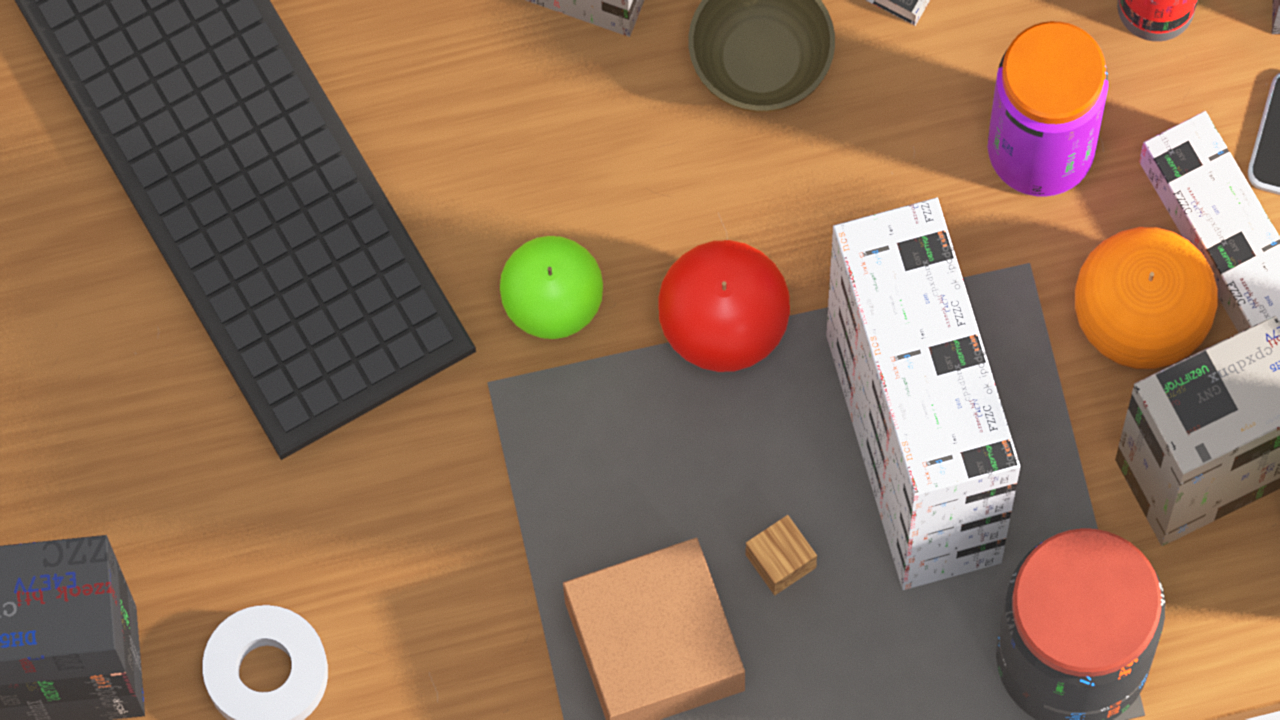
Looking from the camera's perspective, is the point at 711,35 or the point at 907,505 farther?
the point at 711,35

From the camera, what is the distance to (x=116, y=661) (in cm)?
317.1

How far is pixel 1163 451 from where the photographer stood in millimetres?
3193

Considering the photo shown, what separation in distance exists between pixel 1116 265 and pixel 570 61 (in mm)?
355

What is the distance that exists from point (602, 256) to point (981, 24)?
26.5 centimetres

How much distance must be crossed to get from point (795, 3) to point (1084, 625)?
0.452 metres

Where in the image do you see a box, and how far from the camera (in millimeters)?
(655, 635), 3262 millimeters

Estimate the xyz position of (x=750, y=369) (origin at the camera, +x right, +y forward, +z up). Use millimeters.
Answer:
(64, 3357, -6)

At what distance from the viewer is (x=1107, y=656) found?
10.383 feet

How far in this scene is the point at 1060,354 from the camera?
335.9 centimetres

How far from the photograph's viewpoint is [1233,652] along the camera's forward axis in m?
3.309

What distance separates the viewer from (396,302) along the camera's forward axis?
3359mm

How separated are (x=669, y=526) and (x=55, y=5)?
1.572 ft

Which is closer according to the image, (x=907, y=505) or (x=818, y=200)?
(x=907, y=505)

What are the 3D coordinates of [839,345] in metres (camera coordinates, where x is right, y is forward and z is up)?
(0.114, 3.299, 0.008)

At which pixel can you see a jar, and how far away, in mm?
(1080,627), 3169 mm

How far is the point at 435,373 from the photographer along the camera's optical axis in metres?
3.357

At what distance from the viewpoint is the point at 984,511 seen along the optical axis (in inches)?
125.59
